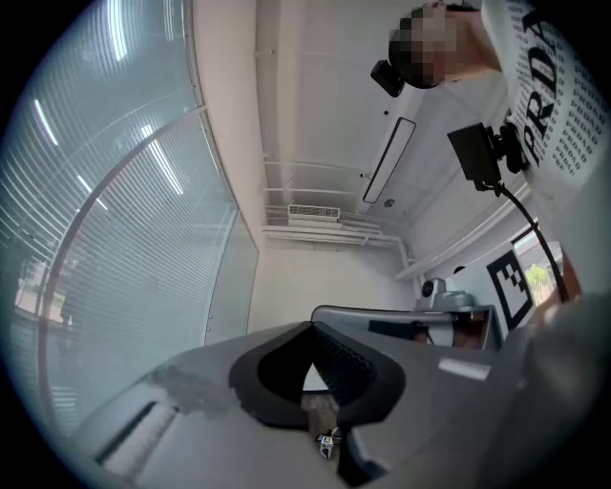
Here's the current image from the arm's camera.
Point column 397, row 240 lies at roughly 2.8 meters from the camera.
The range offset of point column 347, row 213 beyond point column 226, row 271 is 1.2 meters.
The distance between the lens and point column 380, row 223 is 2.8 meters.
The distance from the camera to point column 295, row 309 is 2.2 meters.
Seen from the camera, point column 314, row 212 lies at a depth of 2.1 meters.
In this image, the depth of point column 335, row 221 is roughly 2.2 meters.
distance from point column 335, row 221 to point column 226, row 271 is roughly 1.7 meters
